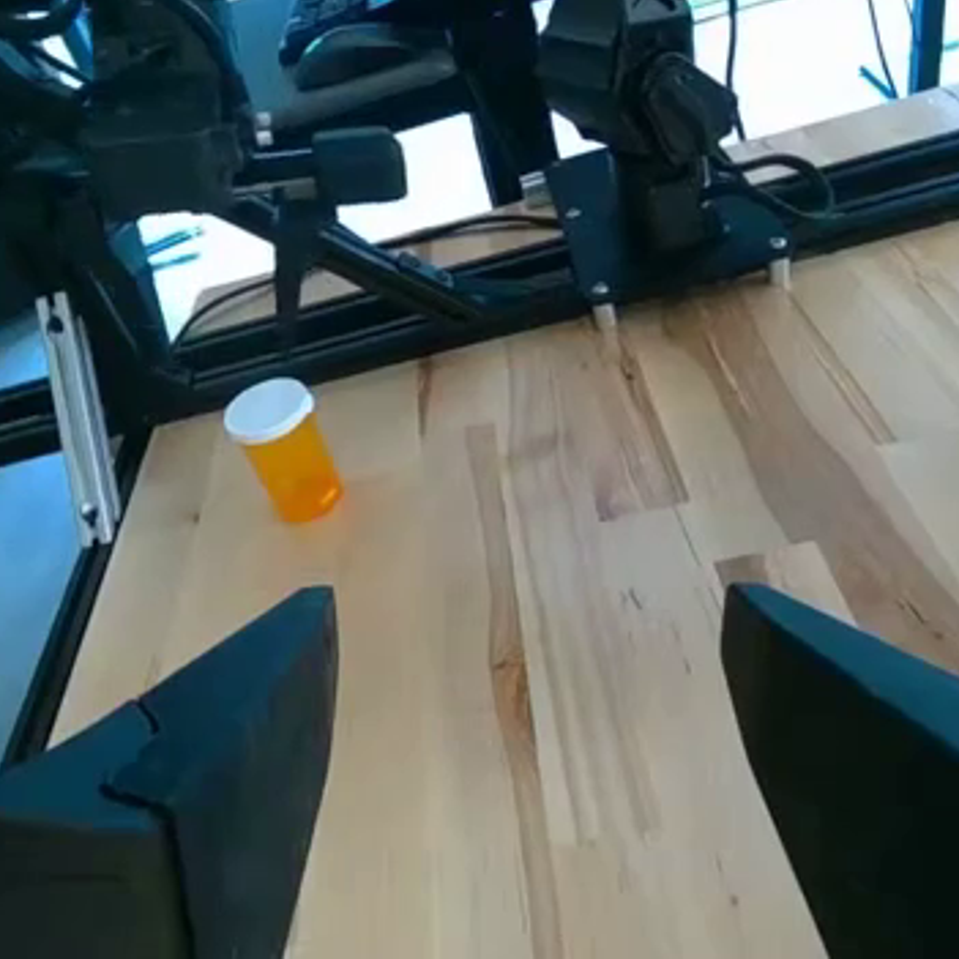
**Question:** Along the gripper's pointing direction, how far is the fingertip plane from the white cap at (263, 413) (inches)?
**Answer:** 13.0in

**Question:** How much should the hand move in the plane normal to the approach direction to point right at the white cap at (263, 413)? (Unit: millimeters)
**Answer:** Left: 109mm / down: 75mm

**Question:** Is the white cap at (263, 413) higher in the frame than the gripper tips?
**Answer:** Yes

